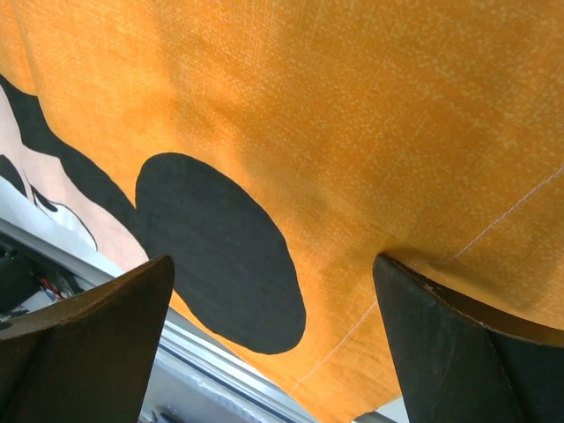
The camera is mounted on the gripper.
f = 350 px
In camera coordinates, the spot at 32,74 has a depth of 19.5 centimetres.
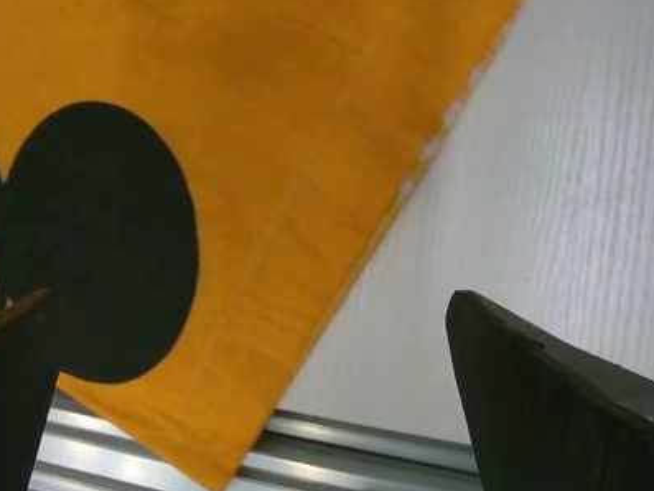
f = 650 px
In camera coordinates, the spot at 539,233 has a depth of 31.4 centimetres.
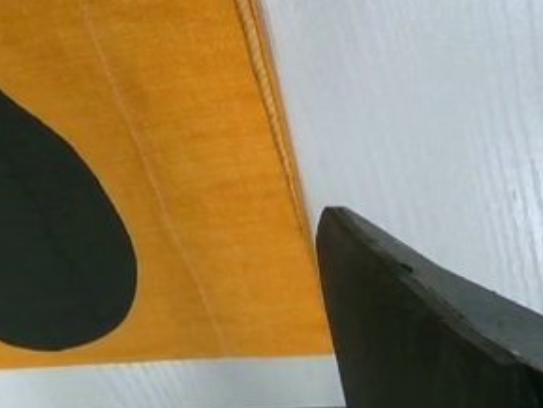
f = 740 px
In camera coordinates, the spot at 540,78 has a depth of 22.5 centimetres.
